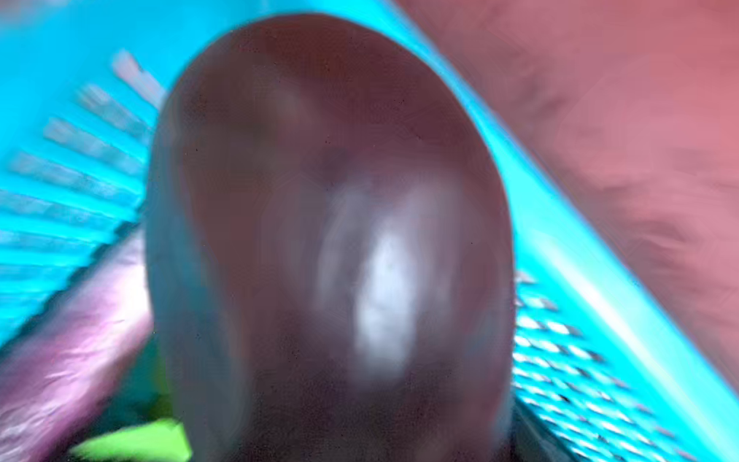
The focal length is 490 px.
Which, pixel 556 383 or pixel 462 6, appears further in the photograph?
pixel 556 383

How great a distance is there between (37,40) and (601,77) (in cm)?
12.5

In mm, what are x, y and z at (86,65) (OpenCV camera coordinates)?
(-67, -37, 112)

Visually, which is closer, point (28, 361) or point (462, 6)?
point (462, 6)

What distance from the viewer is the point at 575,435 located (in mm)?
218

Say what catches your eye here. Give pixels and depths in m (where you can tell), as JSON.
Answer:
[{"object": "dark purple eggplant", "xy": [328, 241]}, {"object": "paler eggplant", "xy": [11, 393], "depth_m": 0.171}]

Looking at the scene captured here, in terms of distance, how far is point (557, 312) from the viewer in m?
0.146

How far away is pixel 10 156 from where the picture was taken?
0.115 meters

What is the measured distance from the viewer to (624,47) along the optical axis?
0.093 meters

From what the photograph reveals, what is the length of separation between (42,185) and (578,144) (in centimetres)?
14.3

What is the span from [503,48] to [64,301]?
0.168 metres

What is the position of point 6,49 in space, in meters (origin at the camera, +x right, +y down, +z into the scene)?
(-0.082, -0.038, 0.105)

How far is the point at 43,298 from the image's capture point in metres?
0.180

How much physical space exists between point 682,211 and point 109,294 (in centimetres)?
17.9

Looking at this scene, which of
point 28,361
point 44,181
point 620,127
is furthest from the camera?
point 28,361

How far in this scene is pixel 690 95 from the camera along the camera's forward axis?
0.091 meters

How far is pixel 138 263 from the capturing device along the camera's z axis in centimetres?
18.4

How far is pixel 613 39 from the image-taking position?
0.093 metres
